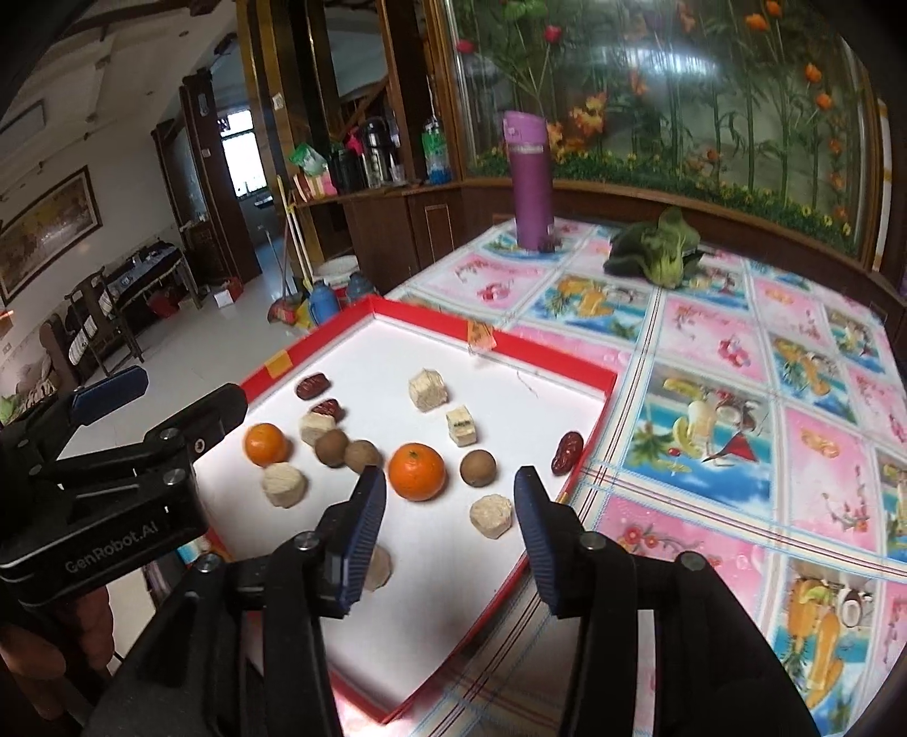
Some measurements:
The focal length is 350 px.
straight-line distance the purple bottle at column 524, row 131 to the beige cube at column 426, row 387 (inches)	15.4
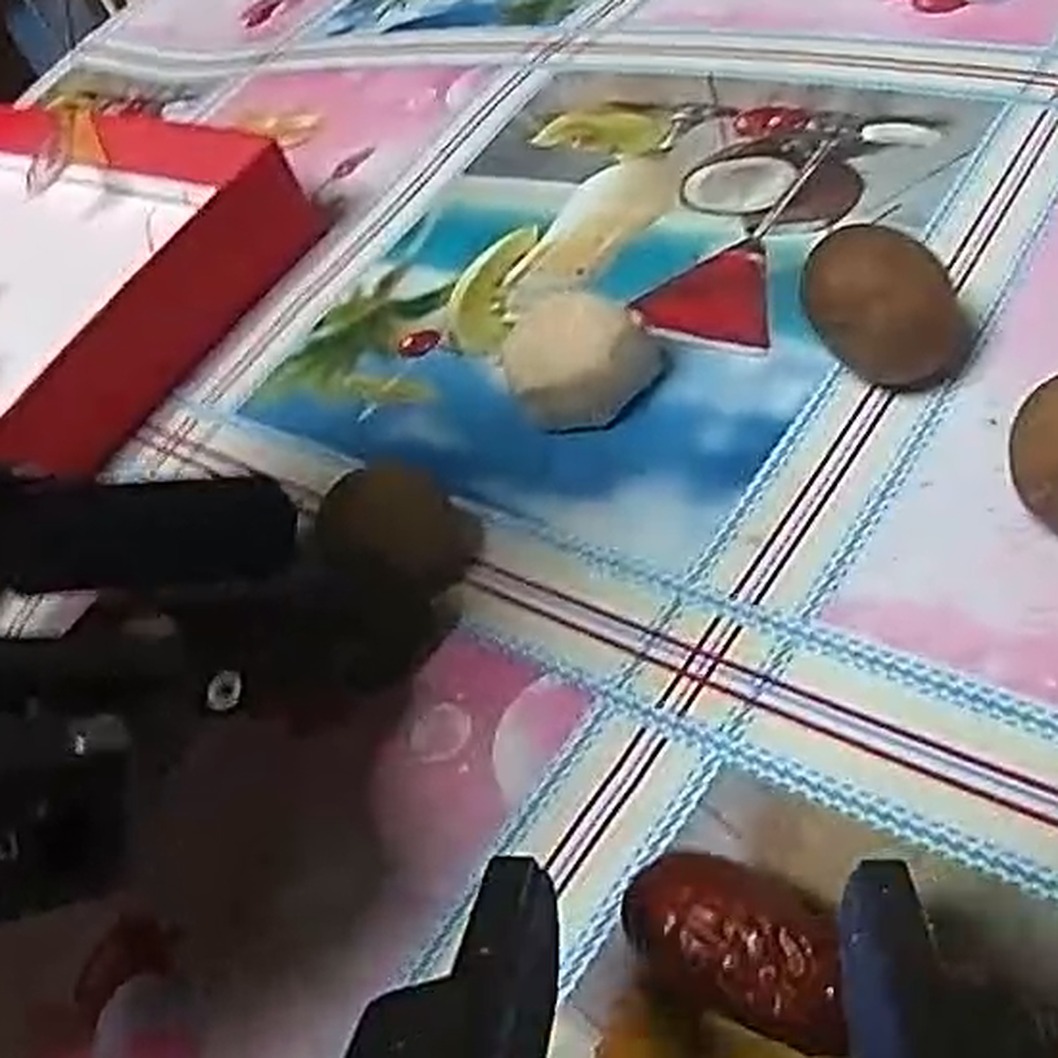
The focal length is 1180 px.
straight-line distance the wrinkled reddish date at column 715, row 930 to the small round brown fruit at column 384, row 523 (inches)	3.2
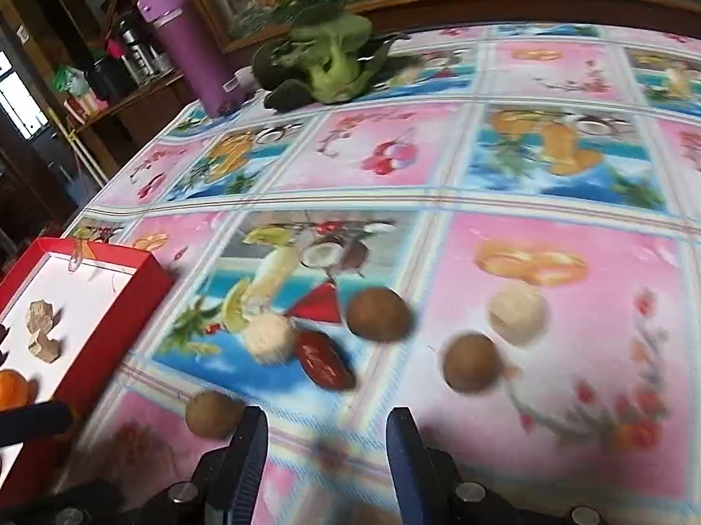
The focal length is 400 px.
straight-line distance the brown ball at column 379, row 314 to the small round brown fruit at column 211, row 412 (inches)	3.0
